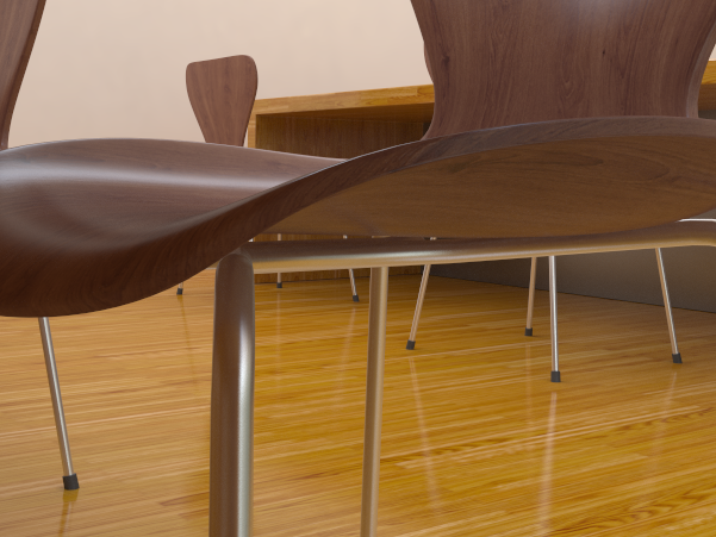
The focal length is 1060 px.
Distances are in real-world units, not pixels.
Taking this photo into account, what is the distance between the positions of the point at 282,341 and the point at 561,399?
2.46 ft

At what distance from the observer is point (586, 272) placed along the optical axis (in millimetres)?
3308

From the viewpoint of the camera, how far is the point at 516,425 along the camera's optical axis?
1604 mm

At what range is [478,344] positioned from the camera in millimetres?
2346

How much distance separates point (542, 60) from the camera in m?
0.58

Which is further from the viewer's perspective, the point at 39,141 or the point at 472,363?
the point at 39,141

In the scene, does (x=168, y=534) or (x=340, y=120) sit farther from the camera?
(x=340, y=120)

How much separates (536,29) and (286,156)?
182mm

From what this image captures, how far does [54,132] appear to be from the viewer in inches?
143

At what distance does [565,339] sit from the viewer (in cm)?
244

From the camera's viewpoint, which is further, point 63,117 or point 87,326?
point 63,117

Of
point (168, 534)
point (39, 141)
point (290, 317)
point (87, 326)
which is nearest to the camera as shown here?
point (168, 534)

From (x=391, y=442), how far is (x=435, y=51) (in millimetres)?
924

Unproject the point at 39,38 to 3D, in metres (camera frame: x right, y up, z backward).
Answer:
(-1.09, 0.79, -3.57)

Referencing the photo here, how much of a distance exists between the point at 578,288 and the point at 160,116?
1639 millimetres

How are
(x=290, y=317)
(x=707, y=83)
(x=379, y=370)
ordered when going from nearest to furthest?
(x=379, y=370) → (x=707, y=83) → (x=290, y=317)

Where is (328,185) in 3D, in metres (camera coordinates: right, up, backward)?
(-0.01, 0.02, -0.29)

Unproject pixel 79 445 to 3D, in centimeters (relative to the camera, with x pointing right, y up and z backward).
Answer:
(-38, -24, -143)

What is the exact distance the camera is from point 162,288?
30 centimetres

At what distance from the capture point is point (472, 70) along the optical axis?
0.62 m

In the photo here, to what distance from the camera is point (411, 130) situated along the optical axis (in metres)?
3.85

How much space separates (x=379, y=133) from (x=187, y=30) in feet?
2.74

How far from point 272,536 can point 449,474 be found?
0.32 metres
